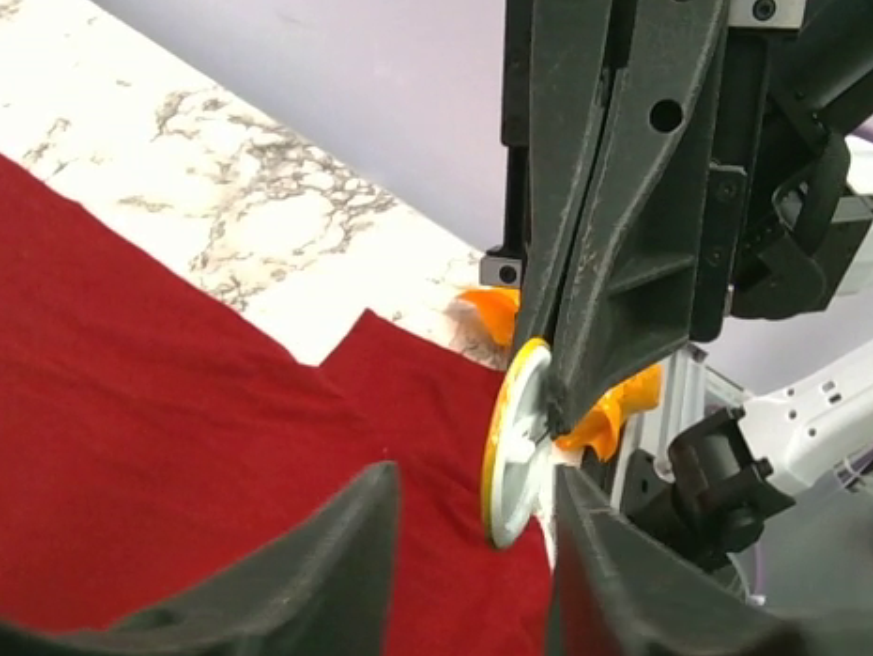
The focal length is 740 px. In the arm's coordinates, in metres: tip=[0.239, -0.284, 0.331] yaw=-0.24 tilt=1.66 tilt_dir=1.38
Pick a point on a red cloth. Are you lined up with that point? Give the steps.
Red cloth: at (109, 437)
Going straight down, the gripper lands at: (472, 481)
Error right in the picture ~ -0.107 m
Error up in the picture ~ 0.206 m
Picture right, in the arm's axes = (cos(yaw), sin(yaw)) = (cos(-0.24), sin(-0.24)) = (0.971, -0.238)
Picture up, in the arm's axes = (-sin(yaw), cos(yaw)) = (0.238, 0.971)
Move = error right * picture right + error up * picture up = -0.107 * (0.971, -0.238) + 0.206 * (0.238, 0.971) = (-0.055, 0.225) m
New position = tip + move = (0.239, -0.284) + (-0.055, 0.225) = (0.184, -0.059) m
Distance to move = sqrt((-0.055)**2 + 0.225**2) = 0.232 m
Lined up (within 0.02 m)? 0.232 >= 0.02, so no
